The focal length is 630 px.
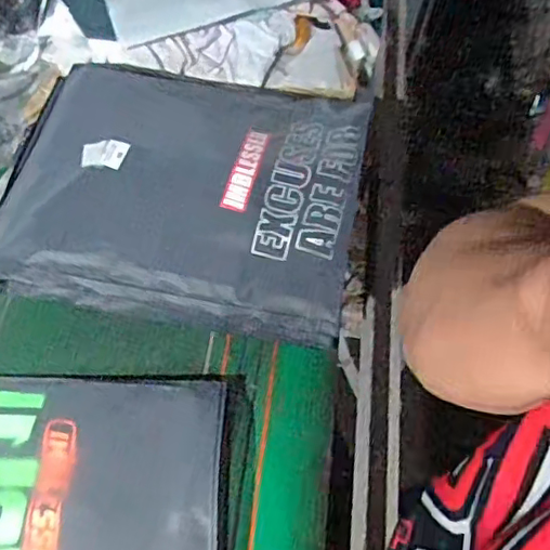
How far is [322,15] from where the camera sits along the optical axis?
2.687 ft

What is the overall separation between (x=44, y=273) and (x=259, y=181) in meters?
0.217

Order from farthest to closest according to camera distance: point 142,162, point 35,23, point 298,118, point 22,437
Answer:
point 35,23
point 298,118
point 142,162
point 22,437

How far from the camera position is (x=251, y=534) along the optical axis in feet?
1.727

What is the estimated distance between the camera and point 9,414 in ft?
1.767

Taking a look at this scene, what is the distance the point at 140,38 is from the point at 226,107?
18.8cm

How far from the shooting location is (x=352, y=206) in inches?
22.88

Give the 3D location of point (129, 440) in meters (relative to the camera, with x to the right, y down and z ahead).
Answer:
(-0.127, 0.143, 0.534)

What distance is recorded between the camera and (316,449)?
556mm

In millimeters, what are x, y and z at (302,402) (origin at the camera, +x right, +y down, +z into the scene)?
(22, 111, 564)

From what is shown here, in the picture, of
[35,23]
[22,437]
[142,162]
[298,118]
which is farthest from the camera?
[35,23]

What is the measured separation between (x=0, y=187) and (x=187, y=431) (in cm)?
36.9

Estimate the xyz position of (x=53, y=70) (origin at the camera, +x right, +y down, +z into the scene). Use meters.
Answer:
(-0.275, -0.254, 0.746)

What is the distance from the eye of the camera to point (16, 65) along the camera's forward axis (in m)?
0.775

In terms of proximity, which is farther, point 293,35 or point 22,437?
point 293,35

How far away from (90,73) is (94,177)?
151 millimetres

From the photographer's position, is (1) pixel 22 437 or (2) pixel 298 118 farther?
(2) pixel 298 118

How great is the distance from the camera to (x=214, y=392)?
55.4 centimetres

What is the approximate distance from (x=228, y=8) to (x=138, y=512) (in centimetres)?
57.1

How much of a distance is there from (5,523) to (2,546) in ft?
0.057

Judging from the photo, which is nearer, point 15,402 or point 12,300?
point 15,402

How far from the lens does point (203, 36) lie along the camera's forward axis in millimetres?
744

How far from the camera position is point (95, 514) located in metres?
0.505
